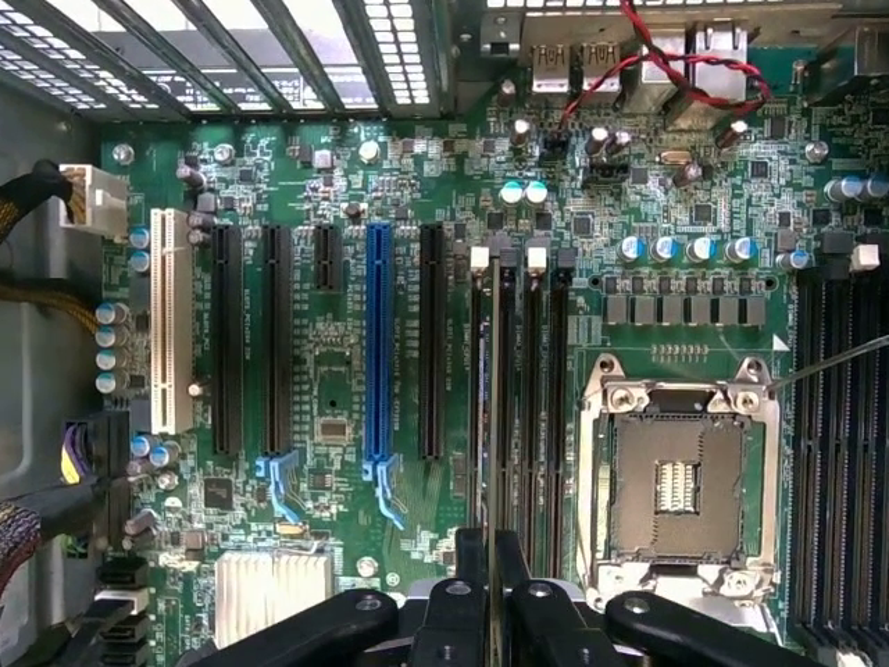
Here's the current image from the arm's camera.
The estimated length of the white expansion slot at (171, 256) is 8.5 cm.
